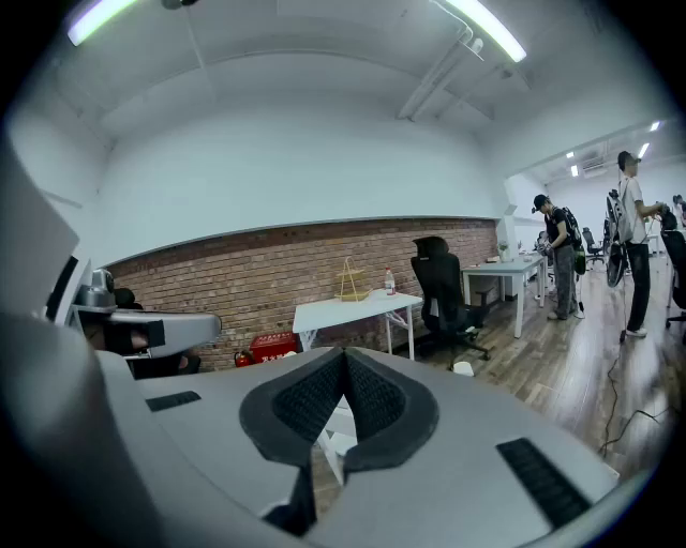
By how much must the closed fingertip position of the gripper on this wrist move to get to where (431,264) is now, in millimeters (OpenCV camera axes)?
(696, -86, 1101)

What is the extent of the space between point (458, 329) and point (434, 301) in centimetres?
30.2

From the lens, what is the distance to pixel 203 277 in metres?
1.158

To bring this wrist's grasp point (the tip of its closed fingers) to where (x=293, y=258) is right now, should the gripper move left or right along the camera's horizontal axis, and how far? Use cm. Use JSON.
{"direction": "left", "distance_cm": 44.0}

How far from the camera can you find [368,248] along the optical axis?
5.032 feet

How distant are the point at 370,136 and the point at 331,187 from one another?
2.646 ft

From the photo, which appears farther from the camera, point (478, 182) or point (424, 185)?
point (478, 182)

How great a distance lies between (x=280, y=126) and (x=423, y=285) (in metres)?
2.018

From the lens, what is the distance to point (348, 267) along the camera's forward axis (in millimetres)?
1475

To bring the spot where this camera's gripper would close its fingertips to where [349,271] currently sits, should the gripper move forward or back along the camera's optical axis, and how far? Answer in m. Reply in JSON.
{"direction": "forward", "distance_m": 1.153}

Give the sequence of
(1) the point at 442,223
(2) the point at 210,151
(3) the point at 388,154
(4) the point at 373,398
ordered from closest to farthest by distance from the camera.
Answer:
(4) the point at 373,398
(2) the point at 210,151
(3) the point at 388,154
(1) the point at 442,223

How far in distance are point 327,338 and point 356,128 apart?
2.135 m

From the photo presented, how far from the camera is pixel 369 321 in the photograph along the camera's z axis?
1.525 m

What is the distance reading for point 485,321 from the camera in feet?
5.661

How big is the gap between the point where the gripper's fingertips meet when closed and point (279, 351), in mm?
1272

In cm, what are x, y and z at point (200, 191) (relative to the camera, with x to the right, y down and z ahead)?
(-121.9, -66.2, 102.9)

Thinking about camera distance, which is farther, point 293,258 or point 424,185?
point 424,185

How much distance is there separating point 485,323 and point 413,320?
1.100 m

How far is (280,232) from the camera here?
133.9 centimetres

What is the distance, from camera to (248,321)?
4.097 ft

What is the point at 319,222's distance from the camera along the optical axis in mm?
1317

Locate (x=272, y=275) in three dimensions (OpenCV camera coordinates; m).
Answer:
(-0.615, 0.056, 1.317)

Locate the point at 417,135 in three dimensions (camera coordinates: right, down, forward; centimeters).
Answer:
(91.1, -168.5, 160.2)

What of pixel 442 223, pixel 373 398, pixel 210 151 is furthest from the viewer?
pixel 442 223

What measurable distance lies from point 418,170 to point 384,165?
0.446m

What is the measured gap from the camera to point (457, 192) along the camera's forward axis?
1729 mm
